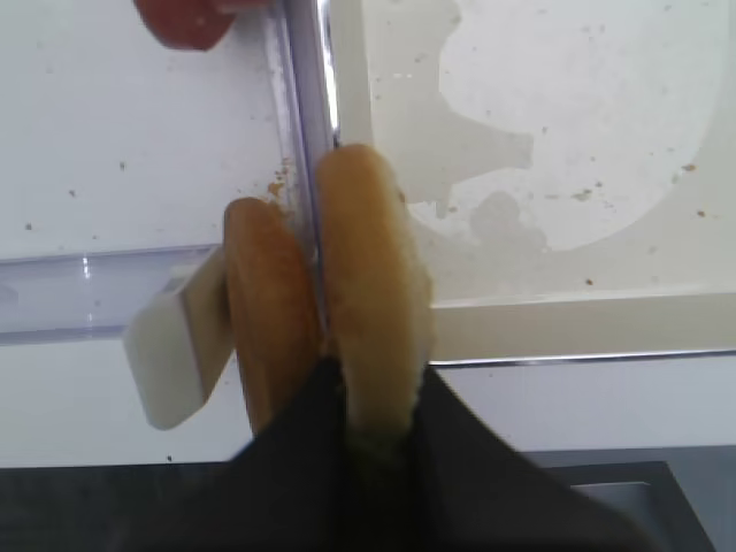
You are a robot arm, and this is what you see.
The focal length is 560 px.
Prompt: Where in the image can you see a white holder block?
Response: x=174, y=346

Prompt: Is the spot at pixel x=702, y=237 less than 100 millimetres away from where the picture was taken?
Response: no

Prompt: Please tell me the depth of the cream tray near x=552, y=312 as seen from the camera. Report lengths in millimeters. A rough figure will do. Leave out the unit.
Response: 205

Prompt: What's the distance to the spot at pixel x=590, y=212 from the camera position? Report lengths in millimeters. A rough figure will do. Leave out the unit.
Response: 195

